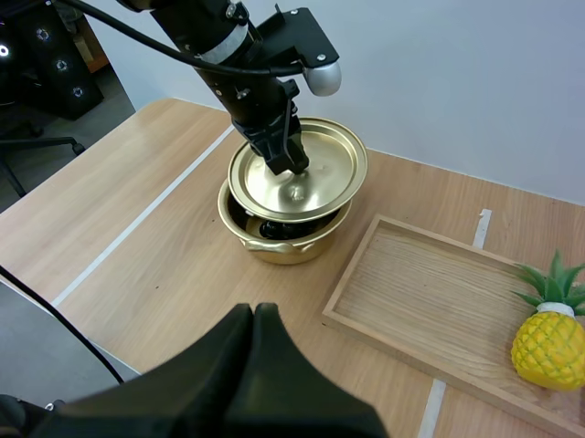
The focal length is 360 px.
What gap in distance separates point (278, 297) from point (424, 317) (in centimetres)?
16.7

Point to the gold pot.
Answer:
(285, 249)

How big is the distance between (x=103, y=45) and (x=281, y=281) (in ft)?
2.141

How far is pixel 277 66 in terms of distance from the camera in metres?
0.308

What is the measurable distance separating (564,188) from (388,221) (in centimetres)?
24.6

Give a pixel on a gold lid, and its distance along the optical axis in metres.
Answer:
[334,155], 0.431 metres

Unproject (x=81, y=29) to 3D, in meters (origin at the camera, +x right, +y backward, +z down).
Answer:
(-1.295, -2.114, -1.165)

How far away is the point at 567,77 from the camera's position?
37.7cm

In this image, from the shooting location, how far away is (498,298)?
391mm

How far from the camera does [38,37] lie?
1.749 metres

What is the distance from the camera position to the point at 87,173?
607 mm

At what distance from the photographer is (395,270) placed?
42.6 centimetres

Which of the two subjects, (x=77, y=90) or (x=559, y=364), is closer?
(x=559, y=364)

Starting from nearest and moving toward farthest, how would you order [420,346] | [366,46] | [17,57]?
1. [420,346]
2. [366,46]
3. [17,57]

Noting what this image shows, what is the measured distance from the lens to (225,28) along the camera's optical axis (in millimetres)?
272

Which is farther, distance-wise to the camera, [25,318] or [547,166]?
[25,318]

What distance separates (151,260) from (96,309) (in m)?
0.087

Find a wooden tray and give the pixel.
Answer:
(430, 300)

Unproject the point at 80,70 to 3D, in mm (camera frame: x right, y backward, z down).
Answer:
(-1221, -1984, -861)

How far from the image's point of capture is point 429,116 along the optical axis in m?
0.491

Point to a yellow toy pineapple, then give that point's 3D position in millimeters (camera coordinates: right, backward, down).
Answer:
[548, 347], at (217, -302, 108)
